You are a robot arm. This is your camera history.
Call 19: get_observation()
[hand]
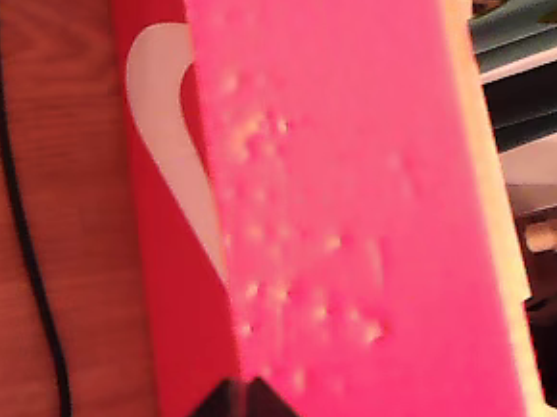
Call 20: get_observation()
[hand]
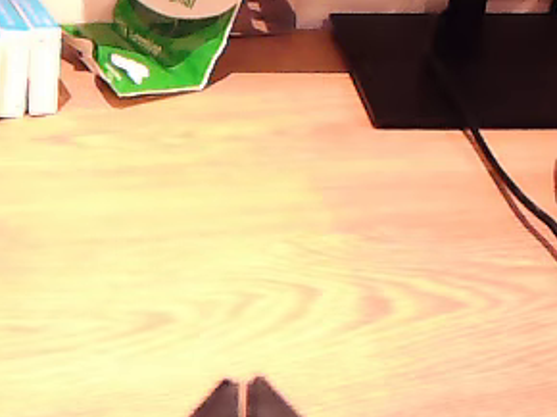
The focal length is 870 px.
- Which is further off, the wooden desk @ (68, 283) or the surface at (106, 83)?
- The surface at (106, 83).
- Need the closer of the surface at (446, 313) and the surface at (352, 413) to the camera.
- The surface at (352, 413).
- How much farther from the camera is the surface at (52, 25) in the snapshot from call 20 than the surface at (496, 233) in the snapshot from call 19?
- 0.360 metres.
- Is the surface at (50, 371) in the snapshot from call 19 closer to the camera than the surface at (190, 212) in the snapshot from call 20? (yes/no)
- Yes.
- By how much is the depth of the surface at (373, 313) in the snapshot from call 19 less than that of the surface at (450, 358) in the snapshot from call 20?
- 0.213 metres.
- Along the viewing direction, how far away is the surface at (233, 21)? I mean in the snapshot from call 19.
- ~0.139 metres.
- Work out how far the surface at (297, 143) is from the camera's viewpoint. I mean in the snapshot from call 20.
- ~0.490 metres.
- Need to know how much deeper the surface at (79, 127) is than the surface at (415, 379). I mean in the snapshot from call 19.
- ~0.262 metres.
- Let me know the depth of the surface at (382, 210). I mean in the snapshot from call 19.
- ~0.129 metres.
